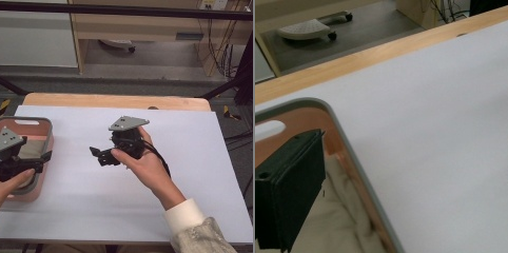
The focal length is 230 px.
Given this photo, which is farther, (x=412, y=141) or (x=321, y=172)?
(x=412, y=141)

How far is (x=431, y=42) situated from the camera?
520mm

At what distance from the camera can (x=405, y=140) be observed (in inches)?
12.47

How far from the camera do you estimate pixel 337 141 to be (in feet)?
0.921

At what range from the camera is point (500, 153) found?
0.943ft

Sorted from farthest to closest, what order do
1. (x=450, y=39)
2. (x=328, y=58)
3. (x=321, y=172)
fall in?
(x=328, y=58) → (x=450, y=39) → (x=321, y=172)

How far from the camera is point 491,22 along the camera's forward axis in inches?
22.04

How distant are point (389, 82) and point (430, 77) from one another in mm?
74

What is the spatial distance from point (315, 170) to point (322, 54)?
5.551ft

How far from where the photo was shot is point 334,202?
0.266 meters

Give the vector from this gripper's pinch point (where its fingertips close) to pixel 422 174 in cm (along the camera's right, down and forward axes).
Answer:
(3.5, 5.2, 16.7)

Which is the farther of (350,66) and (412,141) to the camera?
(350,66)

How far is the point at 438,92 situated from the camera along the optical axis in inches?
14.79

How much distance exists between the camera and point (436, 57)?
44.3 cm

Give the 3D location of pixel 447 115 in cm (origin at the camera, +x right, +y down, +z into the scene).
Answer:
(9.9, -1.7, 34.0)

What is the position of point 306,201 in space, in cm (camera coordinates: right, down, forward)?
(-2.6, 2.6, 8.0)

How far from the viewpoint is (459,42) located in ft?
1.551

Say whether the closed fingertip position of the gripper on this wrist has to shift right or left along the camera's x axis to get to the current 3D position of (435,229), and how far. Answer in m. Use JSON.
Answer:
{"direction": "right", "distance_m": 0.041}

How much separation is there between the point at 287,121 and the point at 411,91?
20.5cm

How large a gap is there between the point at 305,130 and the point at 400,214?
0.150 meters

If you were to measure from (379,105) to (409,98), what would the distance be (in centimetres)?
5.0

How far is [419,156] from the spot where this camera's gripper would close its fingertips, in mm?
190

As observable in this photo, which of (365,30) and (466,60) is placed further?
(365,30)

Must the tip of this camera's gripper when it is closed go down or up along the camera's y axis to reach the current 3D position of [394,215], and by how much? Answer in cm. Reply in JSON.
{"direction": "down", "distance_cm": 9.0}

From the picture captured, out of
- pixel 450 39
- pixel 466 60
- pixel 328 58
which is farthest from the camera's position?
pixel 328 58

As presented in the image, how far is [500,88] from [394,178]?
0.783 feet

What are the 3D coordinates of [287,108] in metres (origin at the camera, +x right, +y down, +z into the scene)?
(-0.103, -0.020, 0.255)
